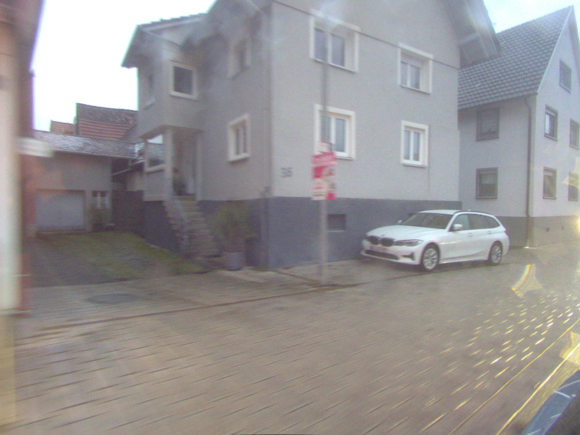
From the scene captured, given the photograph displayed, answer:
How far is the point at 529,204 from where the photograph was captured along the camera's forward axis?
16.4 meters

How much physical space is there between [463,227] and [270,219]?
4.77 m

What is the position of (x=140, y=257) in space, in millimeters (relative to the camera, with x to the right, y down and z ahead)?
(-4548, 1179, 10795)

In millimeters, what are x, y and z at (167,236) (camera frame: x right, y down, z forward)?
(-4174, 626, 12113)

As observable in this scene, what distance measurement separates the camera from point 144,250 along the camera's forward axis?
12.2 m

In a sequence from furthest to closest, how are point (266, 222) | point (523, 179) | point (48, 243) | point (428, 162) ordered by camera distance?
1. point (523, 179)
2. point (48, 243)
3. point (428, 162)
4. point (266, 222)

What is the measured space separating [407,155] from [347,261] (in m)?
4.31

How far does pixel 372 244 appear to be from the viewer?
8951mm

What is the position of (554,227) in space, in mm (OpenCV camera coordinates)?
(12532, 467, 17564)

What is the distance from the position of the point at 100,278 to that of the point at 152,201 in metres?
5.68

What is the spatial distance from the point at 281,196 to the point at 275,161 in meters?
0.83

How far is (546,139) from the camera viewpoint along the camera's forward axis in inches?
659

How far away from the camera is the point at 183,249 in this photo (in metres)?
10.7

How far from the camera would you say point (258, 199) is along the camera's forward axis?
899 cm

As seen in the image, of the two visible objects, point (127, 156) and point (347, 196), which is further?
point (127, 156)

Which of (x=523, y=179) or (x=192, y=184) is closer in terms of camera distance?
(x=192, y=184)

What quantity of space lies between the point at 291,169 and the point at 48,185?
14.5 meters

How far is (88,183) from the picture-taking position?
728 inches

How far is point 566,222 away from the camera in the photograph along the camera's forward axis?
18650mm

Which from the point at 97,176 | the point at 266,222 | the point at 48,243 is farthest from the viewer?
the point at 97,176

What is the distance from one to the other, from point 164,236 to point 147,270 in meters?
3.65

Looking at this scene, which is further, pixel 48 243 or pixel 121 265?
pixel 48 243

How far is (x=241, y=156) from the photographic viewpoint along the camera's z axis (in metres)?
10.3
